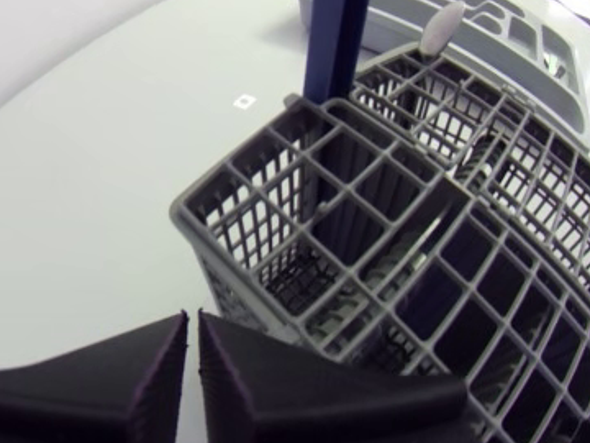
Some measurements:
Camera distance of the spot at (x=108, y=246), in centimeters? 22.8
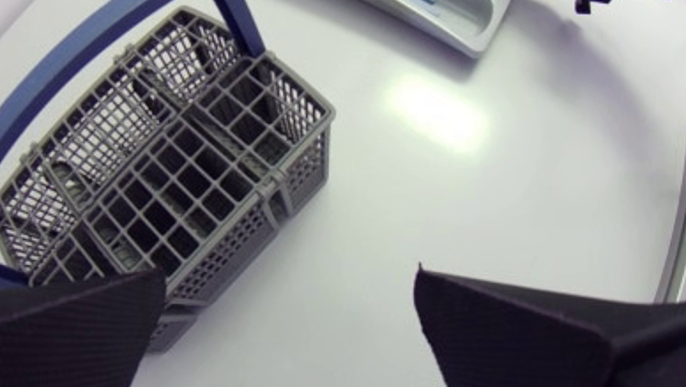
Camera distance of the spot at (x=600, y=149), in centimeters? 36.8
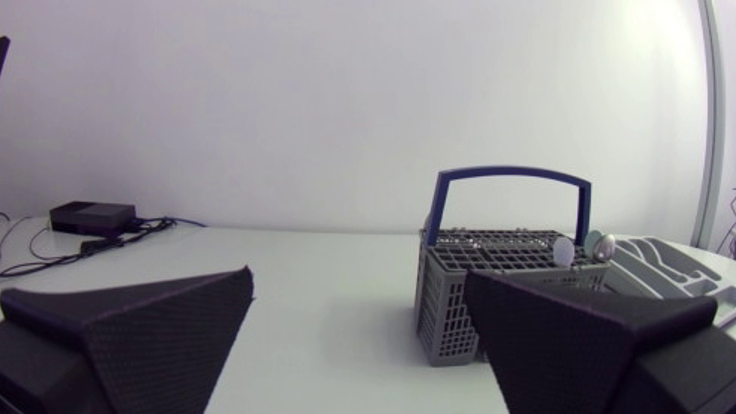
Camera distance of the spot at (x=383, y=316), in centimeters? 45.5
